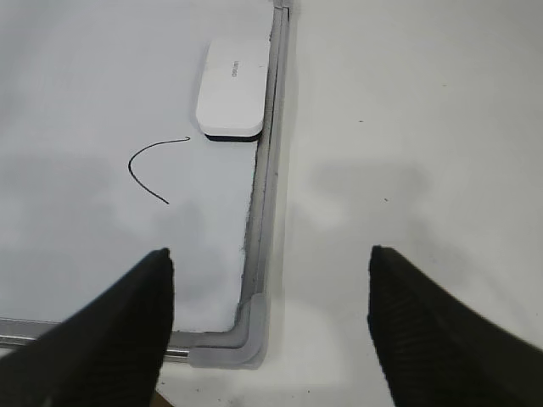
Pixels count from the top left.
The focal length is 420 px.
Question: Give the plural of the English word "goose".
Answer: Geese

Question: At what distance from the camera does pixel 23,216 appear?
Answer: About 34.2 centimeters from the camera.

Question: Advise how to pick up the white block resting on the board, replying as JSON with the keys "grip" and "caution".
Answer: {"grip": "close the fingers gently on its two long sides", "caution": "avoid hitting the grey frame right beside it and lift straight up"}

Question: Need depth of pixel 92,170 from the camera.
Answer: 36.8 centimeters from the camera.

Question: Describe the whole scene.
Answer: A whiteboard with a grey frame lies on a pale surface, with one of its rounded corners in view. A white block with a dark underside, which looks like an eraser, rests on the board near a curved black line. Two dark gripper fingers reach in from the bottom of the photo.

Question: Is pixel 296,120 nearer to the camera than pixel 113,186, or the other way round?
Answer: Closer: pixel 113,186

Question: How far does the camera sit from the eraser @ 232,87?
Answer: The camera is 38.4 centimeters from the eraser @ 232,87.

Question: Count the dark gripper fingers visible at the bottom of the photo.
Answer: Two fingers

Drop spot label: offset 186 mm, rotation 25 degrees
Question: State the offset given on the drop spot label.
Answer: 186 mm

